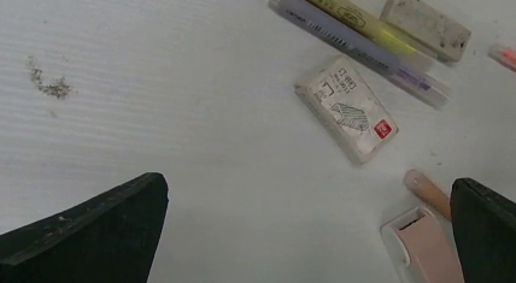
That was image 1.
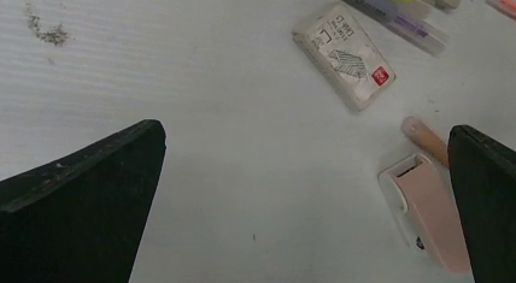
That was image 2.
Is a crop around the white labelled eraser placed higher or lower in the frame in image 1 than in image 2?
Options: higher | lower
lower
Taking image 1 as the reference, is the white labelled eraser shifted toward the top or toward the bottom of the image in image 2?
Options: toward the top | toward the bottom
toward the top
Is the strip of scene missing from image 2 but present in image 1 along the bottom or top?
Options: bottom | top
top
